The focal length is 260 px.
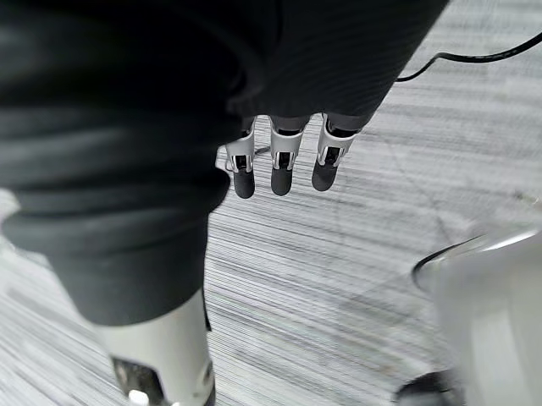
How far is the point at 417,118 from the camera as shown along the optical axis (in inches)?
21.83

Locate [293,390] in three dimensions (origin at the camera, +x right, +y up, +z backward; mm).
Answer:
(60, -359, -522)

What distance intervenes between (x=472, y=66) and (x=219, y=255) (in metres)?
0.70

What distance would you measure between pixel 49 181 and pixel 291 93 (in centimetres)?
5.9

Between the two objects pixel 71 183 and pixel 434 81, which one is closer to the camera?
pixel 71 183

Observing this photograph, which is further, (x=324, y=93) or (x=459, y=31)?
(x=459, y=31)

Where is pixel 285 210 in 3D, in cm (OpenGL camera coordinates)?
(5.2, 0.9, -60.9)

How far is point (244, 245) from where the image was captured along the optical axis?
0.62 metres

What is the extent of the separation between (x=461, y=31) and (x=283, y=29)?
763 mm

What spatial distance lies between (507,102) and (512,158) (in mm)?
120

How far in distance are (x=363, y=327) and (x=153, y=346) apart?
528 mm

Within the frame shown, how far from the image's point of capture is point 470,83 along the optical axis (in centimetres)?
53.4

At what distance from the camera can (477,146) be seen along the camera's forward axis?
50.9cm

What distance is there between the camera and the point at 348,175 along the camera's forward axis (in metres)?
0.58

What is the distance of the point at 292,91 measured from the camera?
7.0 centimetres

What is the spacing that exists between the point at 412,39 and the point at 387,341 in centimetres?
54.6

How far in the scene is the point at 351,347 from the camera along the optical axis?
0.50 m

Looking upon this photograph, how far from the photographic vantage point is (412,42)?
2.51 inches

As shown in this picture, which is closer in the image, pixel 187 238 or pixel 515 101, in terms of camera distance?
pixel 187 238

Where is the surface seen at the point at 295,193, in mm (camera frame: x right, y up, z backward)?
(76, 49, -611)

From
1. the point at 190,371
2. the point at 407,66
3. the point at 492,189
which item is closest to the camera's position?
the point at 190,371

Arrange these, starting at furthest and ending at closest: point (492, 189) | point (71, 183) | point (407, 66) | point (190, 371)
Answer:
point (407, 66), point (492, 189), point (190, 371), point (71, 183)

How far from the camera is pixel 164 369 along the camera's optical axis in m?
0.07
